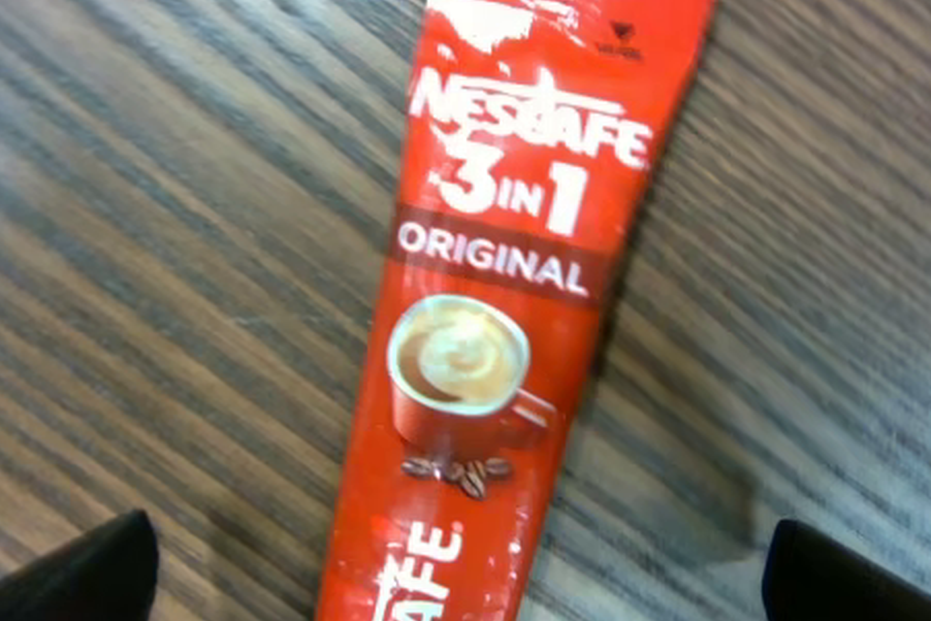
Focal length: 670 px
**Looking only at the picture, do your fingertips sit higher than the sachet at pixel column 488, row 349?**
no

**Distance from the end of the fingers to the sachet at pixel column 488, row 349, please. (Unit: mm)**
30 mm

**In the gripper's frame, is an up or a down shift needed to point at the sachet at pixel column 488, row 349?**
up

